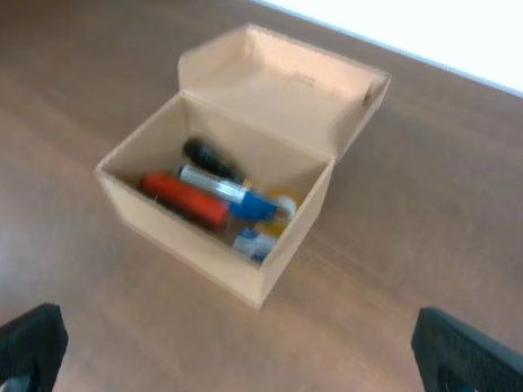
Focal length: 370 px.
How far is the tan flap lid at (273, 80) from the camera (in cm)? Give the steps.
Physical size ≈ 21.3 cm
Endpoints: (195, 49), (367, 119)
Apparent size = √((367 - 195)² + (119 - 49)²) = 186 px
Distance from the camera = focal length × physical size / apparent size = 370 × 21.3 / 186 = 42.4 cm
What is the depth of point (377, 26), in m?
0.619
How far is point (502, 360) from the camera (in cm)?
6.5
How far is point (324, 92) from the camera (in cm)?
44.9
